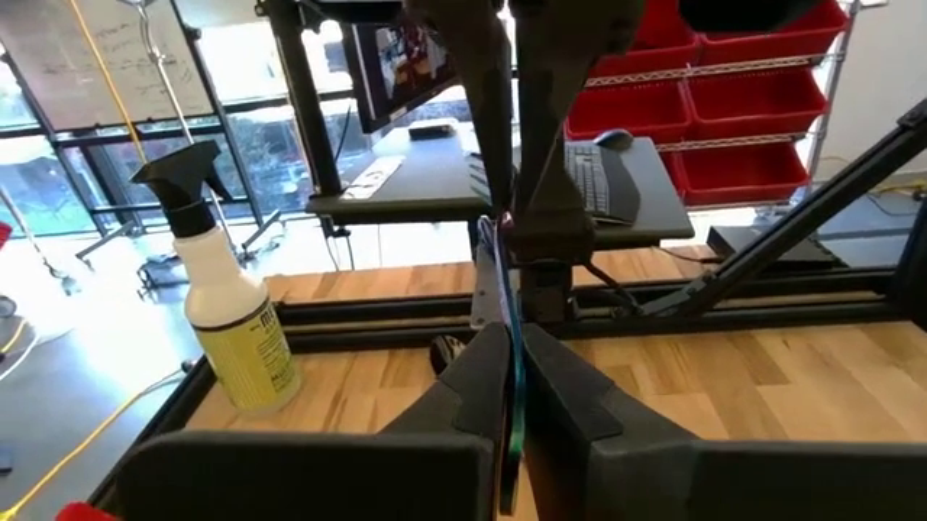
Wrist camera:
Left or right of the claw is the spray bottle at column 232, row 313?
A) left
B) right
Answer: A)
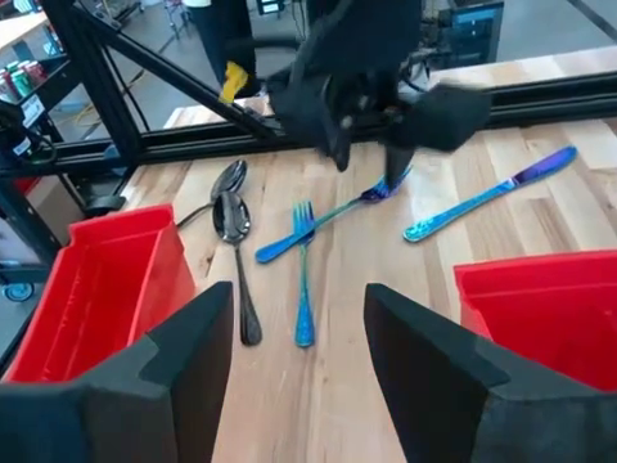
Left or right of the claw is the blue knife at column 491, row 193?
A) left
B) right
Answer: B)
